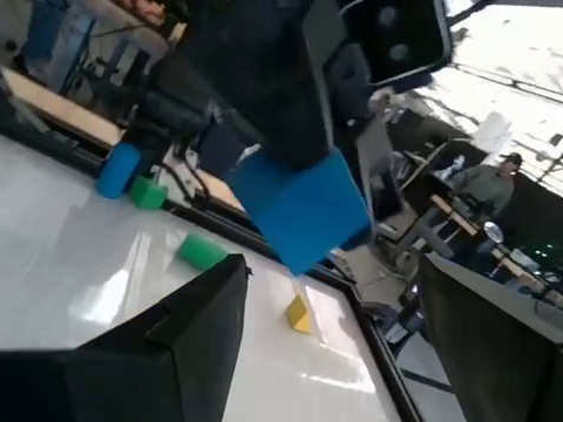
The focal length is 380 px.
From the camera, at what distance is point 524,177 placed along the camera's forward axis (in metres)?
3.530

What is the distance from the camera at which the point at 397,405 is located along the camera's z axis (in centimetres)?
44.1

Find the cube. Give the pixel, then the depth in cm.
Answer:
[302, 220], 12.5 cm

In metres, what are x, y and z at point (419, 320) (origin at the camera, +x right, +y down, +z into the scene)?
(0.813, 0.646, 2.225)

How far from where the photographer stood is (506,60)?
153.18 inches

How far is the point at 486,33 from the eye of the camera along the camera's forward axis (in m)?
3.930

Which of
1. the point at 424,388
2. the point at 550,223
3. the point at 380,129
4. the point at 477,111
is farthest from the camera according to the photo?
the point at 477,111

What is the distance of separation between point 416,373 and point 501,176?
223.8cm

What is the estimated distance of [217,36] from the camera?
0.461ft

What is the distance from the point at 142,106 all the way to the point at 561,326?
1.429ft

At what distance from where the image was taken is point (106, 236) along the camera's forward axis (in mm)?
393

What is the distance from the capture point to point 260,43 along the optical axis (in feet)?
0.468

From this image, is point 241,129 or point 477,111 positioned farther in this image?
point 477,111

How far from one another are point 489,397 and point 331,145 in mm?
76

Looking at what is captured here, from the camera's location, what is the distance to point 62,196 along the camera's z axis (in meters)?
0.402

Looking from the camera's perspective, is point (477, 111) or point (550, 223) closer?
point (550, 223)

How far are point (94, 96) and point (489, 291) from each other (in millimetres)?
2775

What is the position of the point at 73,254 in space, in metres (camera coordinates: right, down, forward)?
(-0.186, 0.039, 0.345)
